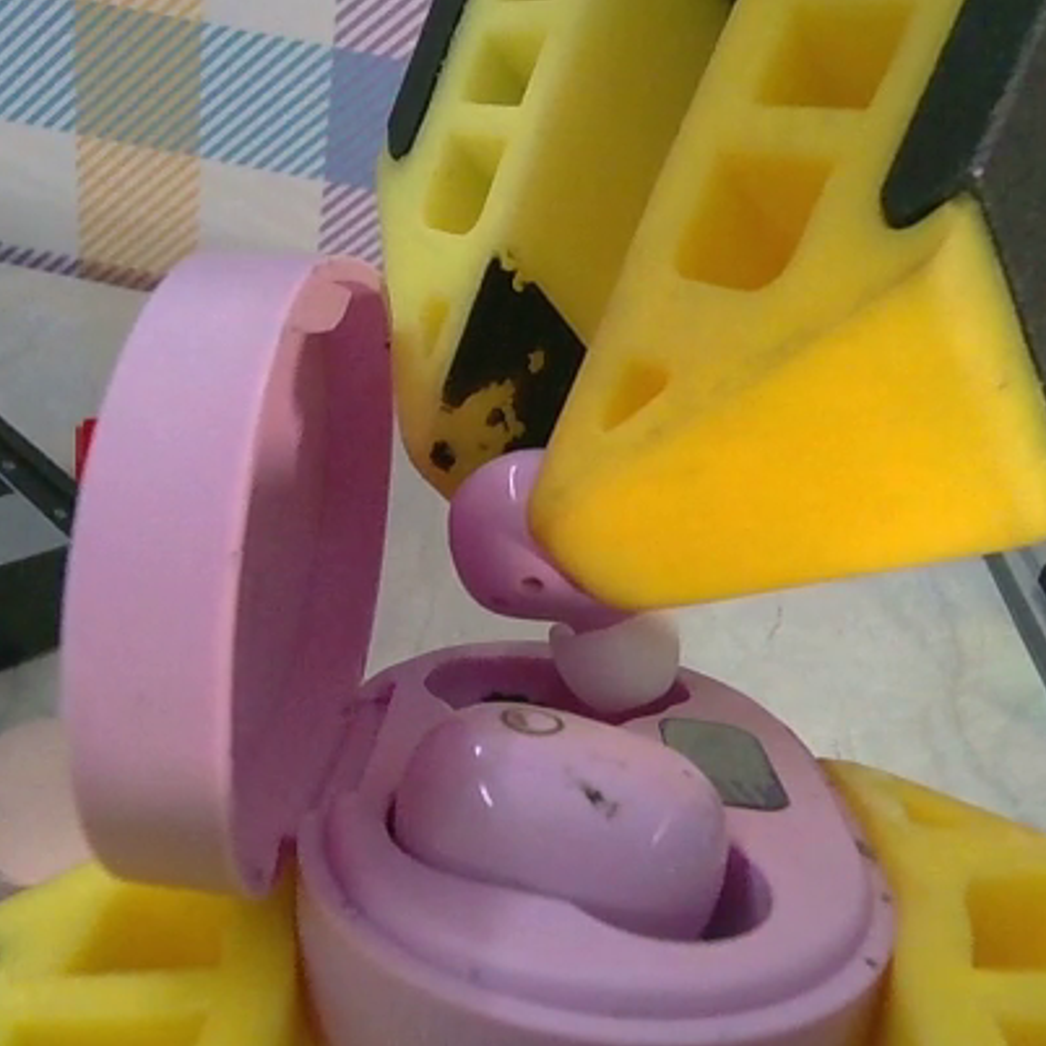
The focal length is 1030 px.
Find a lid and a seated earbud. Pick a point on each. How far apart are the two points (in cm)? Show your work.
Lid: pixel (235, 578), depth ≈ 4.7 cm
Seated earbud: pixel (558, 823), depth ≈ 5.8 cm
Difference across the image ≈ 2.1 cm
Depth difference = 5.8 − 4.7 = 1.1 cm
Total distance = √(difference across the image² + depth difference²) = √(2.1² + 1.1²) = 2.4 cm
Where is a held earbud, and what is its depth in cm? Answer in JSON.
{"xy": [513, 550], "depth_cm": 8.0}
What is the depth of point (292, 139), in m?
0.69
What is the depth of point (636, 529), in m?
0.07
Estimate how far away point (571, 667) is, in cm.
8.9
